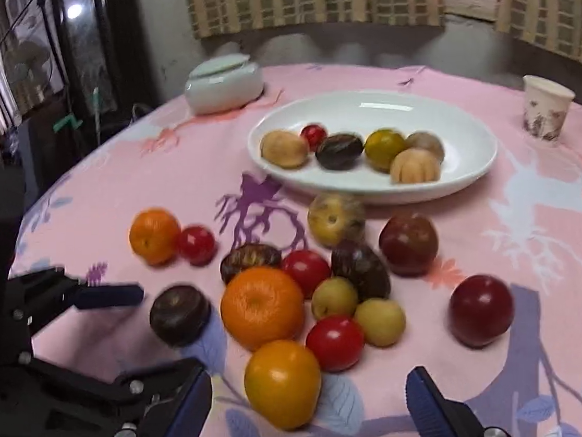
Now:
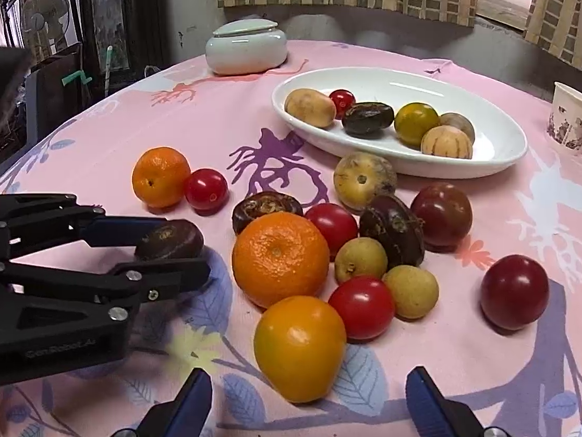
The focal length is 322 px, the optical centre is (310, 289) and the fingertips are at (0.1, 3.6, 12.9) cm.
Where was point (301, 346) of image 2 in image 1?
[282, 384]
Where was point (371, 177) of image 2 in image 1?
[340, 217]
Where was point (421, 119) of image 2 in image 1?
[388, 146]
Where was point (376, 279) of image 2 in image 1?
[347, 316]
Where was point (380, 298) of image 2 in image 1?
[349, 334]
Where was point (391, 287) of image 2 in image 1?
[360, 322]
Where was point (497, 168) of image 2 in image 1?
[466, 183]
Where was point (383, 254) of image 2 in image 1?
[352, 291]
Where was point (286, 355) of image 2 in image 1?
[271, 391]
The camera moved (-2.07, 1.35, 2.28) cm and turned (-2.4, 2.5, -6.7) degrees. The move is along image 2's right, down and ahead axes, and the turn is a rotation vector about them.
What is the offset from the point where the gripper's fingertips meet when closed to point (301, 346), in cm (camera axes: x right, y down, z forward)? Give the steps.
Match in image 1: (282, 384)
Lens distortion: small
Without the rotation = (282, 384) rotated by (2.4, -2.5, 6.7) degrees = (258, 365)
Disparity in x = 258 - 301 = -43 px
Pixels from centre = 258 - 310 = -52 px
Depth = (focal length * move right - pixels from centre * move ahead) / disparity = (322 * (-2.07) - (-52) * 2.28) / (-43) = (-666.54 - (-118.56)) / (-43) = -547.98 / (-43) = 12.7 cm
Right of the camera = (x - centre x) * depth / focal length = (301 - 310) * 12.7 / 322 = -0.4 cm
Down from the camera = (y - centre y) * depth / focal length = (346 - 289) * 12.7 / 322 = 2.2 cm
Offset = (right, down, depth) - fingertips = (-0.4, 2.2, 12.7) - (0.1, 3.6, 12.9) = (-0.5, -1.4, -0.2) cm
Between the fingers? maybe
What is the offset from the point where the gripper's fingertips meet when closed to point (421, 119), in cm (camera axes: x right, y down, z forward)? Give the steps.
Match in image 1: (388, 146)
Lens distortion: too large to triangulate
Estimated depth ≈ 22.8 cm
Right of the camera ≈ 9.2 cm
Down from the camera ≈ -14.0 cm
Offset = (right, down, depth) - fingertips = (9.2, -14.0, 22.8) - (0.1, 3.6, 12.9) = (9.1, -17.6, 9.9) cm
Between the fingers? no
